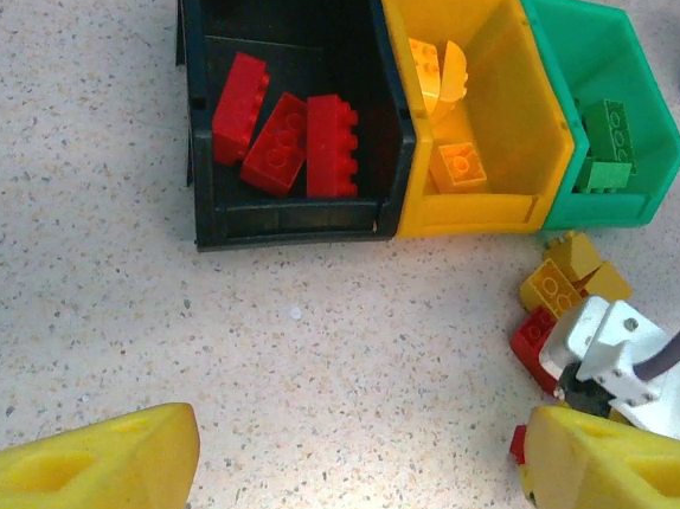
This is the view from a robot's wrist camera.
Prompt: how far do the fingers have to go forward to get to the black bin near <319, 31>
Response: 0.313 metres

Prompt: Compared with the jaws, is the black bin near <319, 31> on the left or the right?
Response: left

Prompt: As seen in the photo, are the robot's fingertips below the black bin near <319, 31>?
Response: yes

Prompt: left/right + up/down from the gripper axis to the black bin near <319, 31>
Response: left by 0.033 metres; up by 0.070 metres

